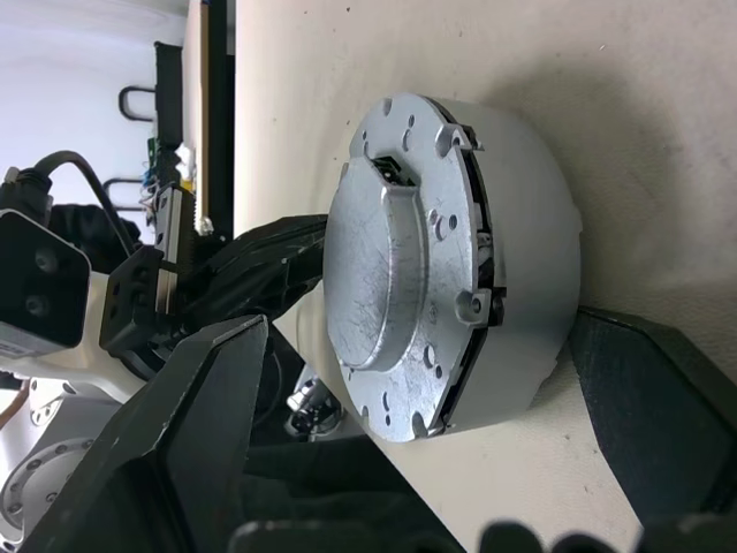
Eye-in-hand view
**Length of the straight line joining the surface at column 478, row 373 and the motor housing at column 525, row 248? [mm] No need to be exact. Tell me briefly.**
Estimated: 27 millimeters.

**Can you tell if the surface at column 675, row 330 is more than 140 millimeters away from the camera? Reply YES or NO.**
NO

**Which is the far one, the surface at column 595, row 118 or the surface at column 352, row 192? Tell me briefly.**
The surface at column 352, row 192 is further away.

**How far does the camera sit from the surface at column 449, row 386? [mm] No need to be exact. Tell me briefly.**
Estimated at 94 millimeters.

**Please report the distance between the lens and the motor housing at column 525, row 248. [mm] No need to be exact. Tell me briefly.**
The camera is 88 millimeters from the motor housing at column 525, row 248.

**The surface at column 571, row 500: less than 66 millimeters from camera? Reply YES or NO.**
NO

**what is distance of the surface at column 478, row 373 to the camera
[mm] No need to be exact. Tell me briefly.**
Approximately 93 millimeters.

**the depth at the surface at column 625, row 383? [mm] No need to be exact. Tell me briefly.**
Around 78 millimeters.

